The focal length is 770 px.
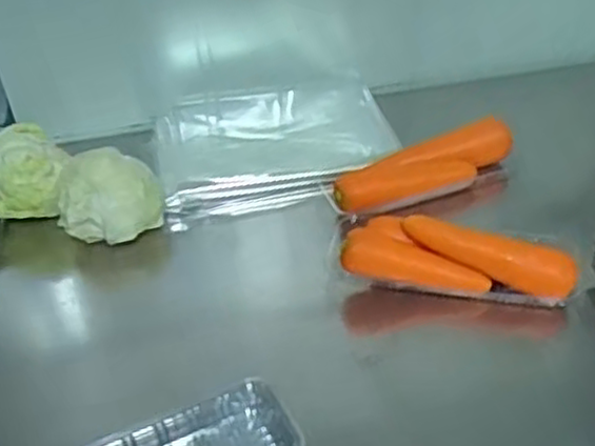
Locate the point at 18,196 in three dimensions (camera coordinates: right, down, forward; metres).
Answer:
(-0.300, -0.029, 0.817)

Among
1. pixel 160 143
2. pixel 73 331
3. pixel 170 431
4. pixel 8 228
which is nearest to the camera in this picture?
pixel 170 431

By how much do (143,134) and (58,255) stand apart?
0.222 metres

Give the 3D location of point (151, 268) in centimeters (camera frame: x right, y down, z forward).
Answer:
(-16.2, 5.1, 84.3)

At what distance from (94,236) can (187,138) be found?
226 mm

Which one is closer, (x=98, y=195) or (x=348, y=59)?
(x=98, y=195)

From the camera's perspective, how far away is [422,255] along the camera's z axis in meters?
0.745

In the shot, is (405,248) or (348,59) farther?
(348,59)

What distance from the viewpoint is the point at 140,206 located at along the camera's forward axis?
2.619ft

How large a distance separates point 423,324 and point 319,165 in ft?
0.826

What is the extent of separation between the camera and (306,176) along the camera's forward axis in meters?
0.905

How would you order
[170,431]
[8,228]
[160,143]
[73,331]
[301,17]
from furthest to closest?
[301,17] → [73,331] → [160,143] → [8,228] → [170,431]

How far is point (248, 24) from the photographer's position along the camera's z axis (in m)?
1.447

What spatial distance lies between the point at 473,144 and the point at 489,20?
622 millimetres

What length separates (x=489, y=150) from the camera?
0.913 metres

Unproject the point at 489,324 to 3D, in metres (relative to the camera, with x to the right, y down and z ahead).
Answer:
(0.188, 0.100, 0.758)

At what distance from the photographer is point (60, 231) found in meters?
0.857

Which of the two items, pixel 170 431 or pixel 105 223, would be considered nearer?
pixel 170 431

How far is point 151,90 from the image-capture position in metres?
1.344

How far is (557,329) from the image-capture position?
73.9 centimetres

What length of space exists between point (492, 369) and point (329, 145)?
14.95 inches

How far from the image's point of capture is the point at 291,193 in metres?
0.915

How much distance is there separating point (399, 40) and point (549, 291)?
33.05 inches
